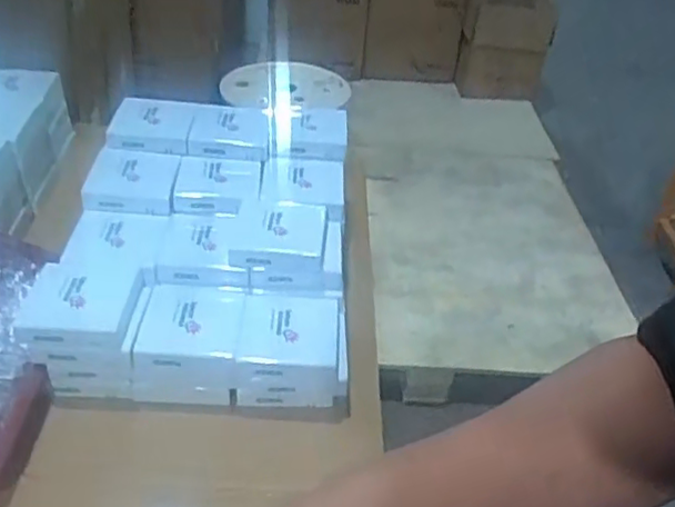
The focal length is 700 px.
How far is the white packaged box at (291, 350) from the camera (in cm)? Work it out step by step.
Edges: (291, 295), (291, 407)
Physical size: about 10.1 cm
Apparent size = 407 - 295 = 112 px
Depth = focal length * physical size / apparent size = 700 * 10.1 / 112 = 63.1 cm
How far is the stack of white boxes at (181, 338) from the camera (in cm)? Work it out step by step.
Edges: (188, 286), (188, 404)
Physical size: about 10.7 cm
Apparent size = 404 - 286 = 118 px
Depth = focal length * physical size / apparent size = 700 * 10.7 / 118 = 63.5 cm
